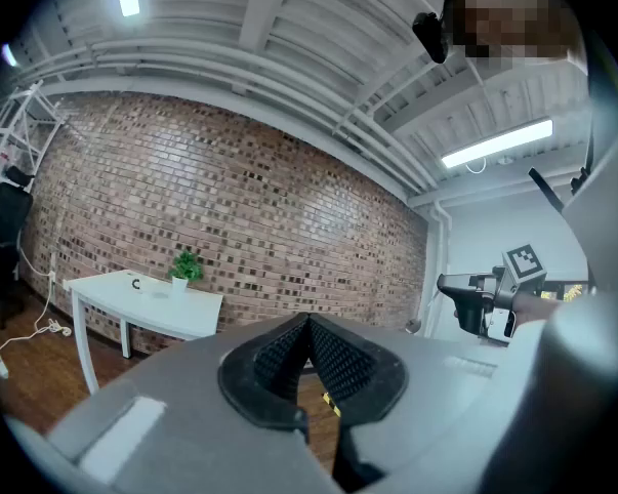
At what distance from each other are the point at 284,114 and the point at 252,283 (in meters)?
1.723

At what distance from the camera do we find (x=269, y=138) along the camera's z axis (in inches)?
49.44

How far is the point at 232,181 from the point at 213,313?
0.988 m

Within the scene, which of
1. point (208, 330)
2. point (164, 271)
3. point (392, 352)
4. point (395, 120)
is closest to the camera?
point (392, 352)

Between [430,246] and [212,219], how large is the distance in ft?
10.913

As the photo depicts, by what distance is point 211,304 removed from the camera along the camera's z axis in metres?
0.842

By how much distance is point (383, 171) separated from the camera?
197.5 centimetres

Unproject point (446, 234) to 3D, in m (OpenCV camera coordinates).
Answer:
(2.308, -0.196, 2.107)

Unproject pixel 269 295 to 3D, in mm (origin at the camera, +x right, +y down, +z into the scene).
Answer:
(-333, 410, 1242)

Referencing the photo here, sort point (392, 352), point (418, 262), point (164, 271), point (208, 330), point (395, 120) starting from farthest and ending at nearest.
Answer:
point (418, 262)
point (395, 120)
point (164, 271)
point (208, 330)
point (392, 352)

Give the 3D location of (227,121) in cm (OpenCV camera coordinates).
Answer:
(-75.3, -115.7, 107.2)

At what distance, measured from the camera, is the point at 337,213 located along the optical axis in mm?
1572

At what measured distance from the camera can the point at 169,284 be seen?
34.66 inches

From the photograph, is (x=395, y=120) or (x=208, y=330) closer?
(x=208, y=330)

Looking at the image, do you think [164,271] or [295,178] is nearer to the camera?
[164,271]

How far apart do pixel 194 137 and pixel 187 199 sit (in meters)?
0.571

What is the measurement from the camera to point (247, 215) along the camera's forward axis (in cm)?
117.8

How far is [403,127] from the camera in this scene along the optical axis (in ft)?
3.967

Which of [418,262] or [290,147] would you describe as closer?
[290,147]

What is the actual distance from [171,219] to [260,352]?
1.341m

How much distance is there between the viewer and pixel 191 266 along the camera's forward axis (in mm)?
875

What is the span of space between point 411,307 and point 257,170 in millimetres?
2904

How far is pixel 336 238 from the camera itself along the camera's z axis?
155.6 cm
